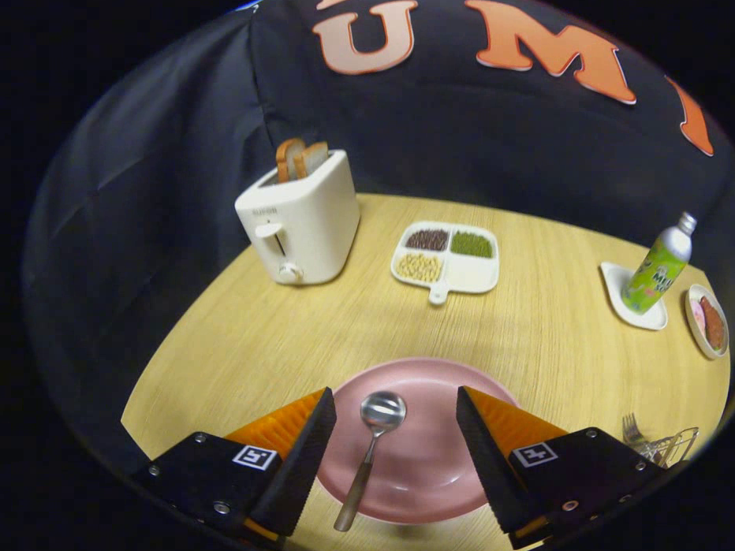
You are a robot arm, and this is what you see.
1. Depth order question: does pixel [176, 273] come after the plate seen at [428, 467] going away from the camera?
Yep
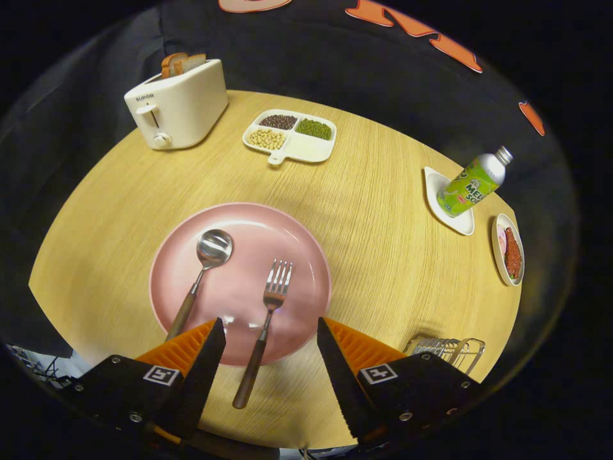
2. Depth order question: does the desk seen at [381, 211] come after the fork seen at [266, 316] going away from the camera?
Yep
